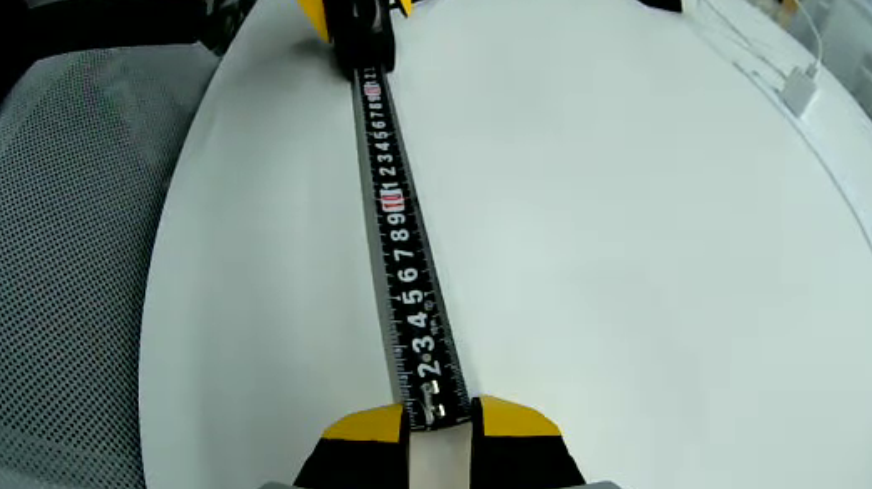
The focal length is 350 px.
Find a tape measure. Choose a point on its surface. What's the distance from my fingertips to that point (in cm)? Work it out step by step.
Where the fingertips would meet: at (452, 387), depth ≈ 12.5 cm
Tape measure: at (421, 344), depth ≈ 13.2 cm
Ahead = object depth - fingertip depth = 13.2 - 12.5 = 0.7 cm
Right of the fingertips ≈ -1.2 cm
Down from the fingertips ≈ -1.6 cm
Straight-line distance = sqrt(ahead^2 + right^2 + down^2) = sqrt(0.7^2 + (-1.2)^2 + (-1.6)^2) = 2.1 cm
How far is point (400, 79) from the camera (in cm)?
24.4
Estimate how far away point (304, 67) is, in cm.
27.0
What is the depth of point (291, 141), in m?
0.22
